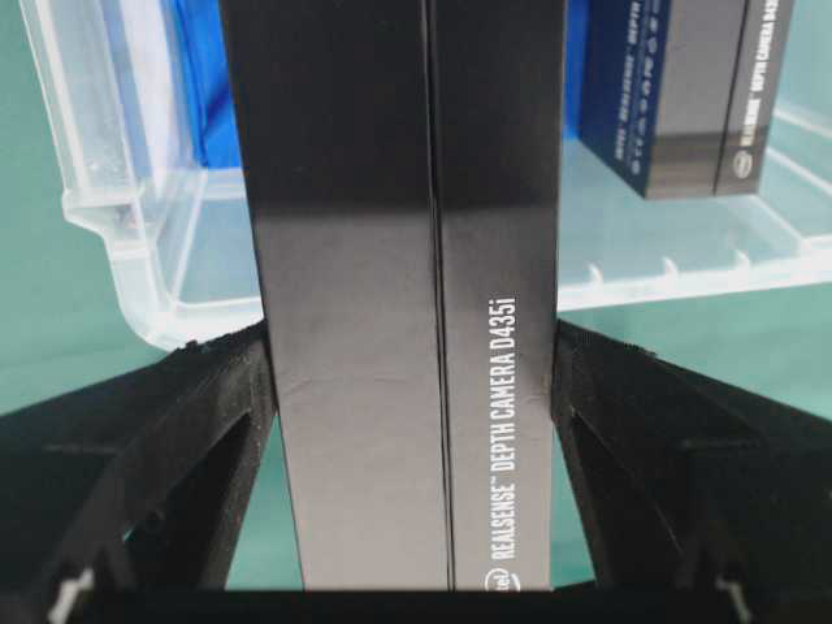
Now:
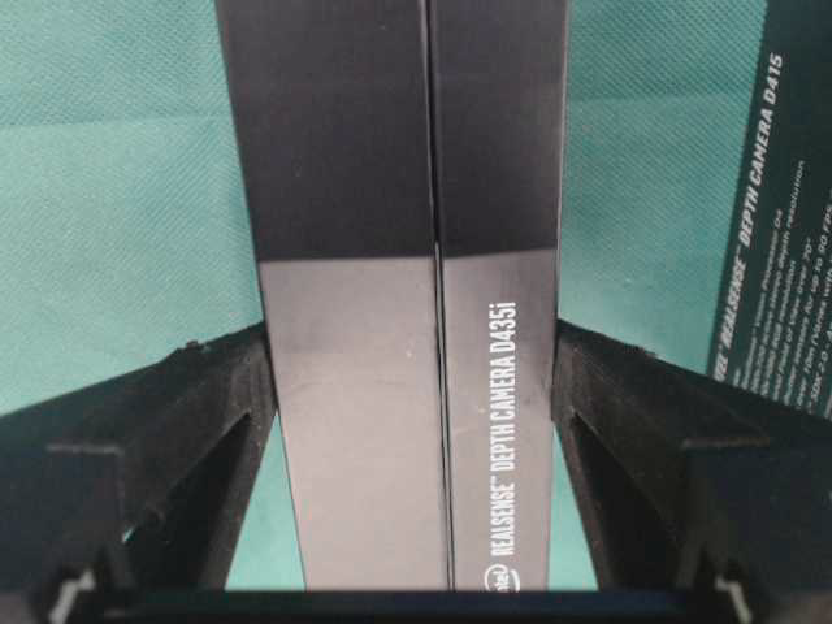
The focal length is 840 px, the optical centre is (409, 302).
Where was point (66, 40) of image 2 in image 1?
[98, 325]
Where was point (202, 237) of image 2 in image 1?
hidden
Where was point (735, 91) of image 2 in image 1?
hidden
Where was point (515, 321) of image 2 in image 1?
moved
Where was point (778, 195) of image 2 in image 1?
hidden
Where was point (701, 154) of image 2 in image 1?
hidden
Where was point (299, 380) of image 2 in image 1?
moved
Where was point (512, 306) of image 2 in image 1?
moved
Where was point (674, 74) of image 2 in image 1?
hidden
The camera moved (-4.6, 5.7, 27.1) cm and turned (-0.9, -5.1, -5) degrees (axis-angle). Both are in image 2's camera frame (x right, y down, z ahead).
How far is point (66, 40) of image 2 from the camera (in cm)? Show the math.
Match in image 1: (98, 325)
Lens distortion: small
Without the rotation = (98, 325) rotated by (0.9, 5.1, 5) degrees = (180, 288)
Parallax in y = 288 - 40 = 248 px
Pixels from centre = 288 - 302 = -14 px
Depth = (focal length · move down - pixels from centre · move ahead) / parallax = (840 · 5.7 - (-14) · 27.1) / 248 = (4788 - (-379.4)) / 248 = 5167.4 / 248 = 20.8 cm
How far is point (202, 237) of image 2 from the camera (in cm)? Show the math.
Match in image 1: hidden, so can't triangulate
Estimated depth ≈ 23.6 cm
